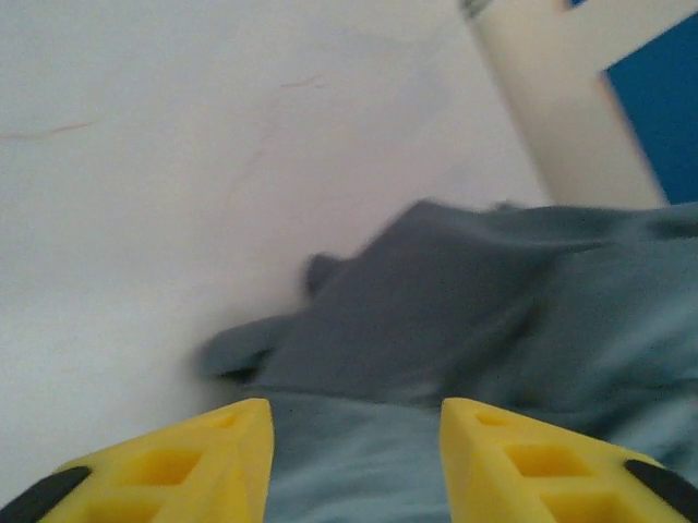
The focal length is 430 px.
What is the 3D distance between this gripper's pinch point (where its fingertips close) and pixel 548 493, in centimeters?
4.4

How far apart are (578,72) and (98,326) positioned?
0.752 metres

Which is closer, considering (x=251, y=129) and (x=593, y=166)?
(x=251, y=129)

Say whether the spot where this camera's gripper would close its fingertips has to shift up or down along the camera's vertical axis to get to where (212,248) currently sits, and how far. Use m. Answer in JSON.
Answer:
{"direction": "up", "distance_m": 0.043}

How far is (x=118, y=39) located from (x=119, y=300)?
19.9 centimetres

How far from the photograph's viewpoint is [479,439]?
7.2 cm

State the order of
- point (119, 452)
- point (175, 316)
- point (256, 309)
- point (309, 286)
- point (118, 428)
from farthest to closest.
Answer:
point (309, 286) → point (256, 309) → point (175, 316) → point (118, 428) → point (119, 452)

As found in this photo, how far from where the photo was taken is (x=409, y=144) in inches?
19.64

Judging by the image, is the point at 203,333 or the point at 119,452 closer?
the point at 119,452

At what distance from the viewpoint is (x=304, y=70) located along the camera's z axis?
0.431 metres

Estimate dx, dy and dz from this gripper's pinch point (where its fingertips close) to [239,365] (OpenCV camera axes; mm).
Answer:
(-70, 31, 174)

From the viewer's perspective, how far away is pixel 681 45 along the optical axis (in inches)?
23.13

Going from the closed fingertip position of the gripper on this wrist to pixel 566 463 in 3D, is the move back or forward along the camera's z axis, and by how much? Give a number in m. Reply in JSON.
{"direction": "back", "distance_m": 0.024}

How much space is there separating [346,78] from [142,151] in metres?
0.253

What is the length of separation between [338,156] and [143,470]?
376 mm

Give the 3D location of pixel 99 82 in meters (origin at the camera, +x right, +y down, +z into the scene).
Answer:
(-0.174, -0.124, 0.295)

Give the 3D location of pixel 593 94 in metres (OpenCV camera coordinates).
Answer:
(0.386, -0.264, 0.671)

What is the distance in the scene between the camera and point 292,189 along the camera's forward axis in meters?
0.369

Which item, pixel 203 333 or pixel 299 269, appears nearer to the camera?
pixel 203 333

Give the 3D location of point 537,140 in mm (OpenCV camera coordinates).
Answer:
(326, -211, 742)

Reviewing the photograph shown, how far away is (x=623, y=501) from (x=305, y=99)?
1.363 feet

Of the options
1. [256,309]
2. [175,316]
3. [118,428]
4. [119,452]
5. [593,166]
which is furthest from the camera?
[593,166]

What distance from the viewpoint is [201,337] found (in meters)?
0.280

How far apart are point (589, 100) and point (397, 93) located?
1.188 feet

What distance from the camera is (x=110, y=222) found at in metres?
0.269

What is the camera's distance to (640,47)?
61.9cm

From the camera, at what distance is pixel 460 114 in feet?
1.970
